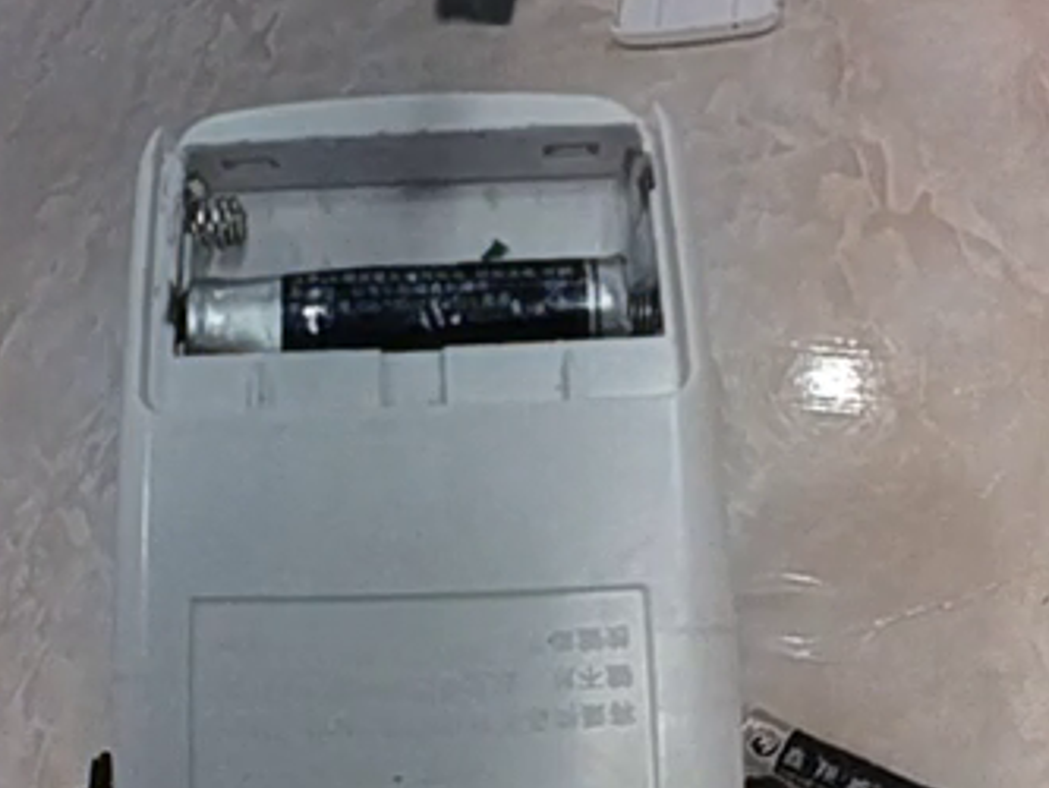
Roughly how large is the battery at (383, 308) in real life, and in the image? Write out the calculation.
True size ≈ 4.5 cm
Opposite edges: (177, 319), (655, 295)
Apparent size = √((655 − 177)² + (319 − 295)²) = 479 px
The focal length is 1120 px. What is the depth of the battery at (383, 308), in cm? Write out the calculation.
Depth = focal length × true size ÷ apparent size = 1120 × 4.5 ÷ 479 = 10.5 cm
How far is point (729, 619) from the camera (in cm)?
8.8
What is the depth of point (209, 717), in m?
0.086
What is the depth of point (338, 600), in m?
0.090
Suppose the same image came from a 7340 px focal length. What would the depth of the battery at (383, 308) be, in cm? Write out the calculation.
Depth = focal length × true size ÷ apparent size = 7340 × 4.5 ÷ 479 = 69.0 cm
